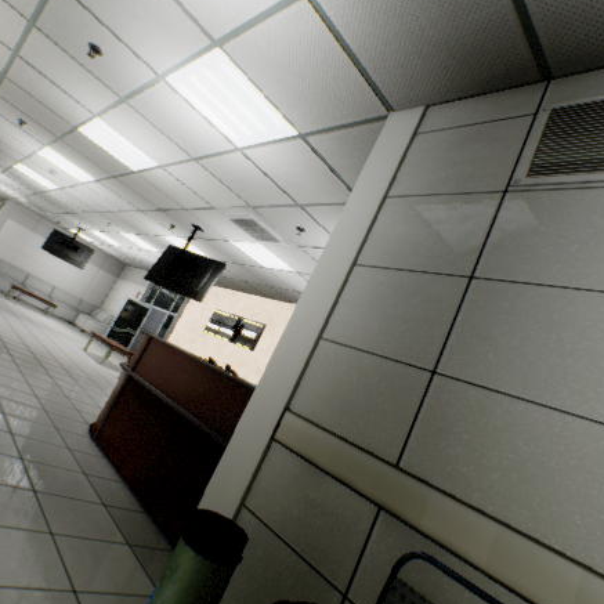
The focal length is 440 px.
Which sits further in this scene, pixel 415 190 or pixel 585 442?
pixel 415 190

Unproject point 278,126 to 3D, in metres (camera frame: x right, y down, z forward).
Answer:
(-0.21, -1.55, 3.84)

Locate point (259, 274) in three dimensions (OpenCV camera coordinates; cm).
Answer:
(-94, -61, 944)

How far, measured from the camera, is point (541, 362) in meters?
1.74

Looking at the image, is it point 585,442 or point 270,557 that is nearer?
point 585,442

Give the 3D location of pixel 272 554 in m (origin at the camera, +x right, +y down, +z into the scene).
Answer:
(-0.14, 1.18, 2.10)

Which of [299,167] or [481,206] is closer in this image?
[481,206]

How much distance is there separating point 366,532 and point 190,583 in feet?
2.39

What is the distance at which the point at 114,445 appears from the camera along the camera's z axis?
413 cm

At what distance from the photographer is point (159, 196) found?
7432mm

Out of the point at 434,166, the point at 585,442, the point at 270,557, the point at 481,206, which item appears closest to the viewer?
the point at 585,442

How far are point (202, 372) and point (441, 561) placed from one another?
99.9 inches

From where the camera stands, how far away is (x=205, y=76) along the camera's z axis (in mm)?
3625

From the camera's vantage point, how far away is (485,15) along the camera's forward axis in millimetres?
2151

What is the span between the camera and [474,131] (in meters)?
2.52

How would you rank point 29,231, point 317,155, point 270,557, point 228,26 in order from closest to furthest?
point 270,557, point 228,26, point 317,155, point 29,231

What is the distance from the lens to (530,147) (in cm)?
220

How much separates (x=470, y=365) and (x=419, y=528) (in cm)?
68

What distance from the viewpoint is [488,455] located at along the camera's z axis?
1708 mm

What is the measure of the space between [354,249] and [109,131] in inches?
181

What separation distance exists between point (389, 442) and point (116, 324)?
1505 centimetres

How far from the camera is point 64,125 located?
6231mm

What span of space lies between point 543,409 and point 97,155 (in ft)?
23.5
